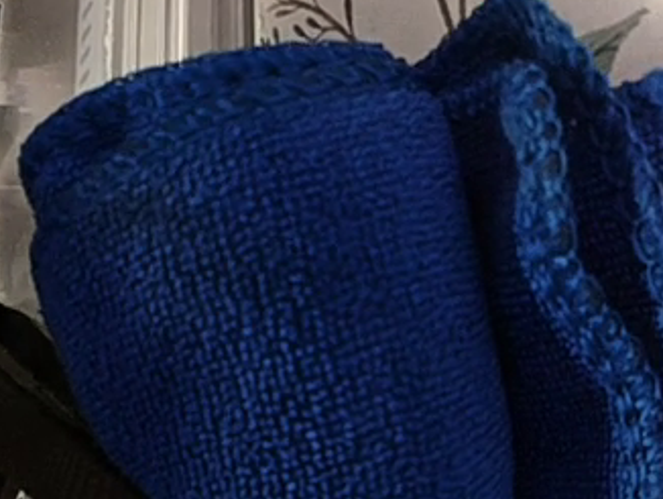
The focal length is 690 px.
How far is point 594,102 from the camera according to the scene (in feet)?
0.228

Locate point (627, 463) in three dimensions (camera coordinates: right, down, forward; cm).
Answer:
(3.1, 2.2, 6.6)

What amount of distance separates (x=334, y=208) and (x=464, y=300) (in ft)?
0.055

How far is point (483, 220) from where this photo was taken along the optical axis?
0.076 metres

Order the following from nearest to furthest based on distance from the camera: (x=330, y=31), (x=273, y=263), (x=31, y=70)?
(x=273, y=263)
(x=330, y=31)
(x=31, y=70)

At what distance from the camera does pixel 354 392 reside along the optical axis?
6.3 centimetres

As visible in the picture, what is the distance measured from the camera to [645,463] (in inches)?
2.55

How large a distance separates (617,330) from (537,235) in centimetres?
1.3

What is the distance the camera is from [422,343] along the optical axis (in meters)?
0.066

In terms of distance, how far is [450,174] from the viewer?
0.239 ft

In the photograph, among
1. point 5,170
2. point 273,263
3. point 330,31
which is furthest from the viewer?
point 5,170

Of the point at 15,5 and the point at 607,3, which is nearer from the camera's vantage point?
the point at 607,3

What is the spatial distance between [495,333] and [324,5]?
89 millimetres

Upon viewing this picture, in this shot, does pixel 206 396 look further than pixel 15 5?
No

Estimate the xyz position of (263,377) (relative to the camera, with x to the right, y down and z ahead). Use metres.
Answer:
(-0.006, 0.012, 0.063)

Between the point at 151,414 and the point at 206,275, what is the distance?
0.015m

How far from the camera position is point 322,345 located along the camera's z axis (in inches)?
2.48

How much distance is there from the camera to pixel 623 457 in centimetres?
6.6

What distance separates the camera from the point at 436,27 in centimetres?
11.0

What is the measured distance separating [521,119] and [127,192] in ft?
0.130

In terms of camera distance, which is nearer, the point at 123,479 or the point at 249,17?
the point at 123,479

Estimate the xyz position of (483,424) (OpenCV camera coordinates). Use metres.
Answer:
(0.016, 0.018, 0.069)
